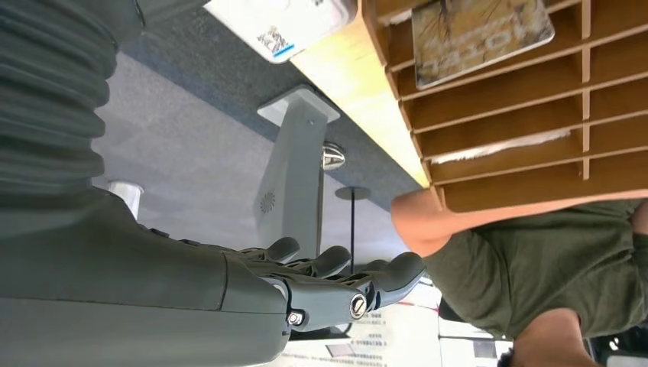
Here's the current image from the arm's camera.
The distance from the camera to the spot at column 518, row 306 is sixty-one centimetres.
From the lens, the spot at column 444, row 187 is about twenty-six centimetres away.
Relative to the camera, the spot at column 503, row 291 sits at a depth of sixty-one centimetres.
